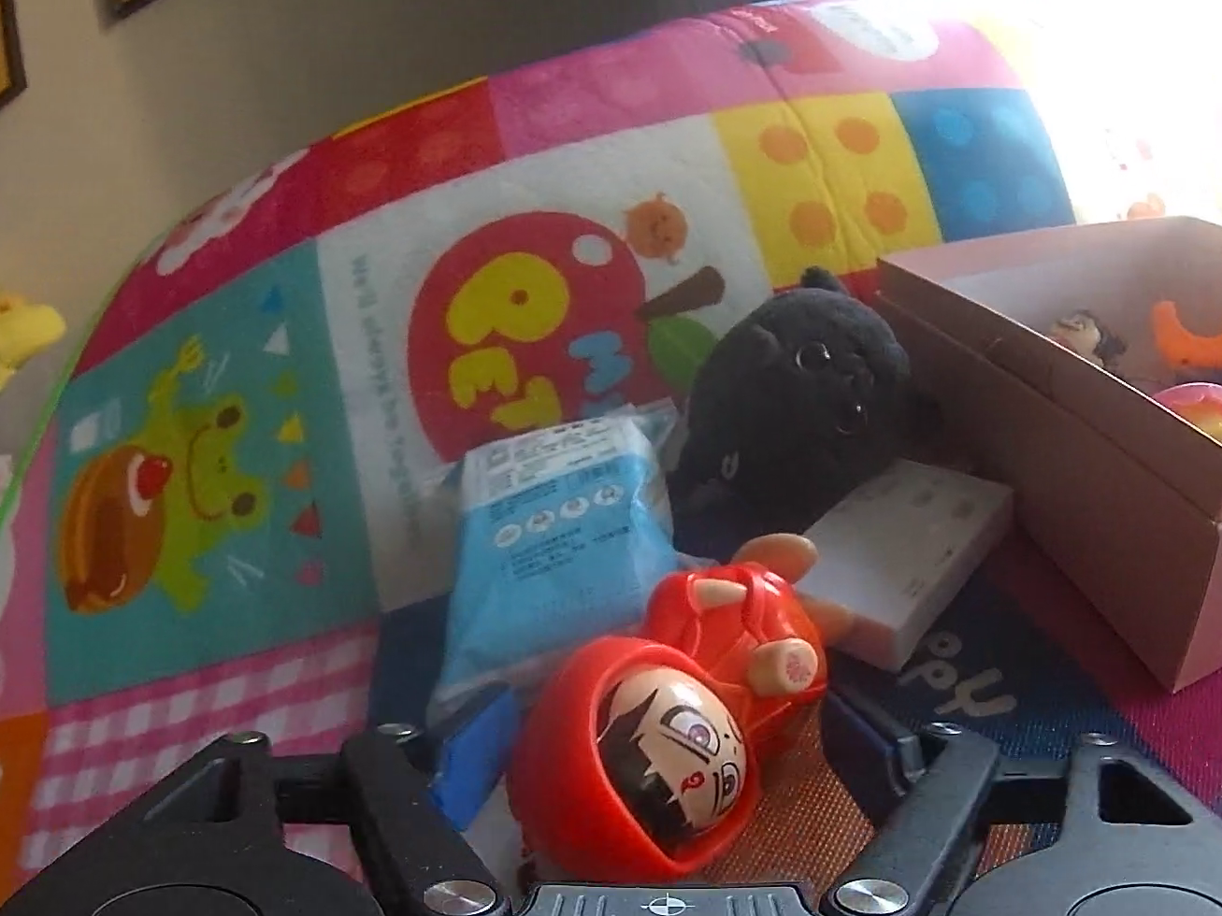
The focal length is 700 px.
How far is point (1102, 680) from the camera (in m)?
0.151
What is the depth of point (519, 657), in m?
0.176
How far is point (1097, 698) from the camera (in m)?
0.147
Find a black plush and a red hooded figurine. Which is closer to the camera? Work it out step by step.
Black plush: pixel (794, 395), depth ≈ 20.4 cm
Red hooded figurine: pixel (663, 751), depth ≈ 12.3 cm
Depths: 12.3 < 20.4
Answer: red hooded figurine
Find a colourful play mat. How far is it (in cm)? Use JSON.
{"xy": [223, 433], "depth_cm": 28.2}
